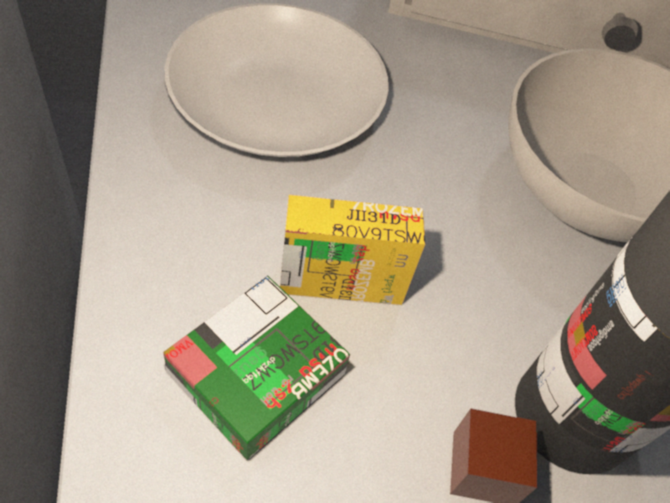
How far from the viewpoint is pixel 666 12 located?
22.59 inches

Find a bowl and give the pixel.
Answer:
[276,79]

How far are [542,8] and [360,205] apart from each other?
301 mm

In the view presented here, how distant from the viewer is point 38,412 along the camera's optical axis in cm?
87.7

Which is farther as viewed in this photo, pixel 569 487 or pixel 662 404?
pixel 569 487

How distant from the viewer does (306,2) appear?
0.641m

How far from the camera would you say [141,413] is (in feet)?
1.319

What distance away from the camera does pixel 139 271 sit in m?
0.456

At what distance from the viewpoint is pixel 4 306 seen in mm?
752

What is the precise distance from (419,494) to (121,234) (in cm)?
25.5

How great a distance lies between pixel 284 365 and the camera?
39.8 cm

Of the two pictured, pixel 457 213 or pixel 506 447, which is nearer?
pixel 506 447

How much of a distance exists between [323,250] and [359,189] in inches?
4.56

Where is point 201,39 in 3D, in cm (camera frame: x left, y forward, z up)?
(10.7, 55.9, 17.0)

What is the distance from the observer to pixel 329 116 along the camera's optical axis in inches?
21.77

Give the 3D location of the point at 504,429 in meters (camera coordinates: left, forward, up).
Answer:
(-0.093, 0.383, -0.098)

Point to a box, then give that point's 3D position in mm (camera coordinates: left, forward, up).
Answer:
(350, 249), at (-9, 414, 1)

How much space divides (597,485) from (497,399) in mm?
74

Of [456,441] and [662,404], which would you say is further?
[456,441]
